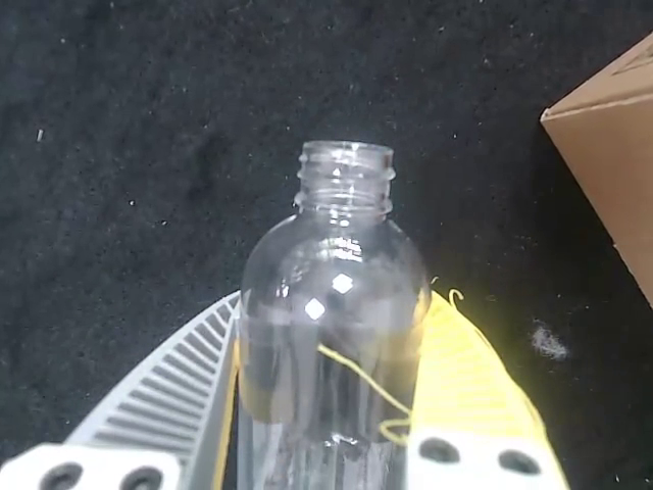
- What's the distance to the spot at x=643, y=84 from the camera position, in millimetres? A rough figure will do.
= 104
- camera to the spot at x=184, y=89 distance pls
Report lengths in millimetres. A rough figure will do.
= 142
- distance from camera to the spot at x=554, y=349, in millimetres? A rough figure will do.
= 157
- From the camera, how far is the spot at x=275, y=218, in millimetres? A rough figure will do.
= 148
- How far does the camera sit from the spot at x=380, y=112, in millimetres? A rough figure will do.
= 146
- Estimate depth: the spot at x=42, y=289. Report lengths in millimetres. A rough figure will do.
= 148
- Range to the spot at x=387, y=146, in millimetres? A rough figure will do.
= 147
